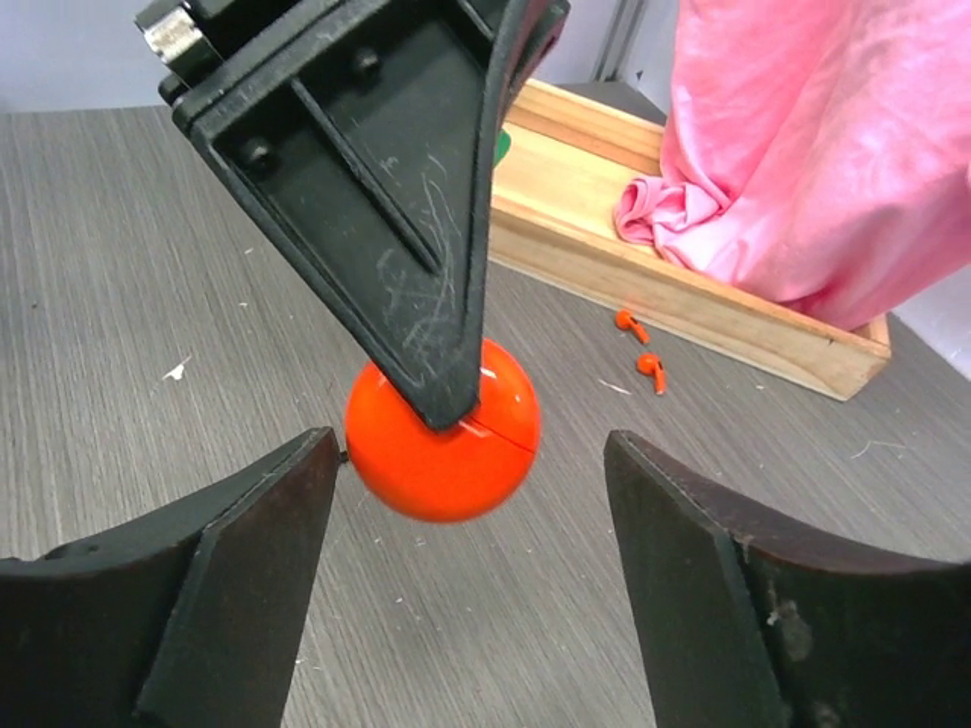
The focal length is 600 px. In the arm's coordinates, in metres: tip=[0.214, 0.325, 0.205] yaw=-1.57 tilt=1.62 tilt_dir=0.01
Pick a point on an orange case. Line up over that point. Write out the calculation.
Orange case: at (442, 478)
Where the gripper would land: (468, 442)
Gap right in the image: about -0.006 m
Gap up in the image: about -0.010 m
Image right, in the arm's axes = (cos(yaw), sin(yaw)) = (cos(-1.57), sin(-1.57)) = (0.001, -1.000)
Image up, in the arm's axes = (-sin(yaw), cos(yaw)) = (1.000, 0.001)
Move = gap right * image right + gap up * image up = -0.006 * (0.001, -1.000) + (-0.010) * (1.000, 0.001) = (-0.010, 0.006) m
New position = tip + move = (0.214, 0.325) + (-0.010, 0.006) = (0.204, 0.331) m
Length of the move = sqrt((-0.010)^2 + 0.006^2) = 0.012 m
Lined up before the move (within 0.02 m)? 0.012 < 0.02, so yes
